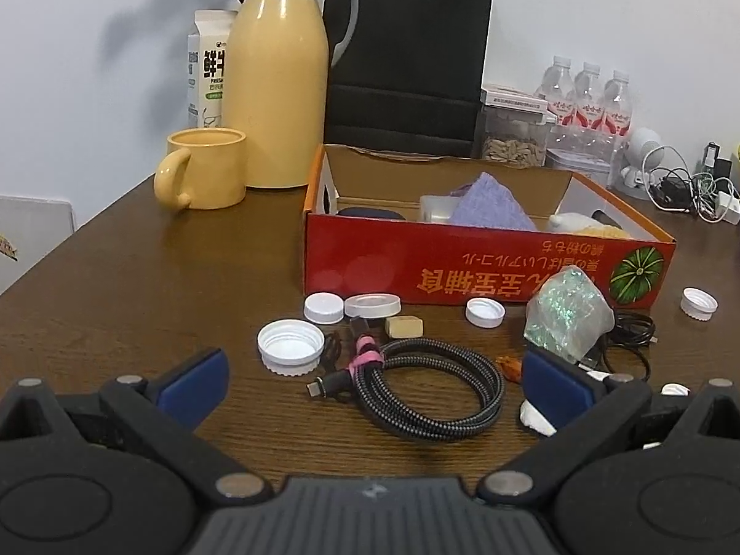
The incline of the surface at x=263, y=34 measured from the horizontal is 75°.
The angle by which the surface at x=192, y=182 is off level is 88°.
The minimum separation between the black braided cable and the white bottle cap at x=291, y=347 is 29 mm.
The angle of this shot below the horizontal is 29°.
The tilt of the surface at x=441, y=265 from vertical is 4°.
